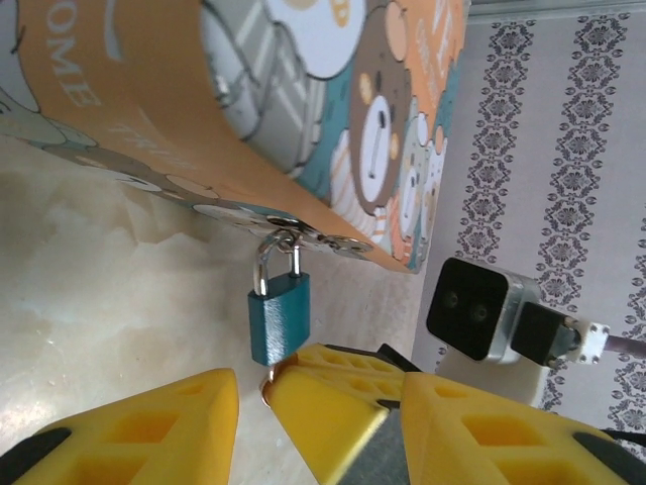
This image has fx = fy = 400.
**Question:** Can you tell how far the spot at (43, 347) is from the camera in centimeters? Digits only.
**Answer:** 10.5

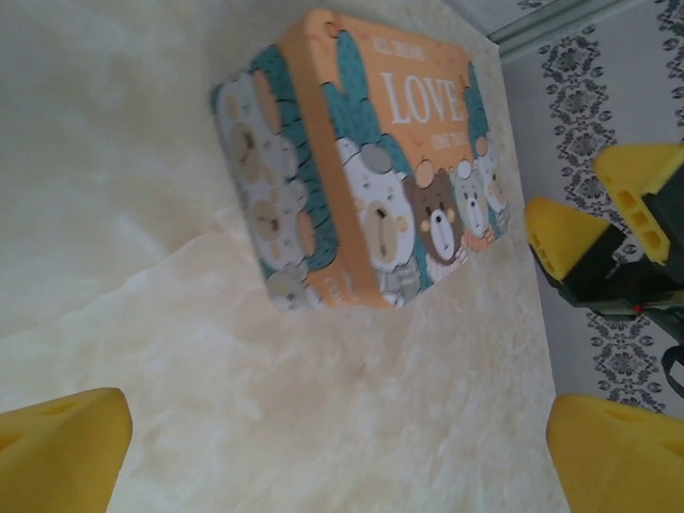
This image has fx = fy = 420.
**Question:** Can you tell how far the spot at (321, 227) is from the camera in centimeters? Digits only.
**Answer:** 18.5

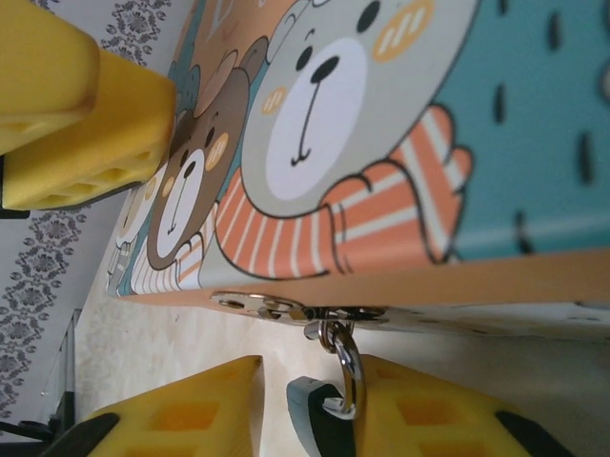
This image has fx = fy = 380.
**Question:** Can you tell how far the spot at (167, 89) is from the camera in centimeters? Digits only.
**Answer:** 9.5

